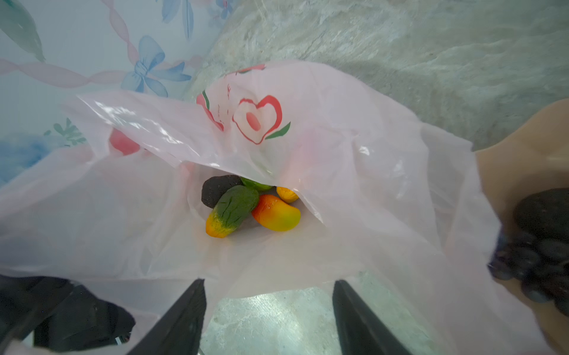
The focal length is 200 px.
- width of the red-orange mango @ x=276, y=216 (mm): 43
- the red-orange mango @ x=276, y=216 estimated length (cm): 6.3
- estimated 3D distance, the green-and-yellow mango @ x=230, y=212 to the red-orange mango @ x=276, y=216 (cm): 6.3
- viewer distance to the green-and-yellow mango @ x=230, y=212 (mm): 265
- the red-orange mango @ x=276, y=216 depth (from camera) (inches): 10.9
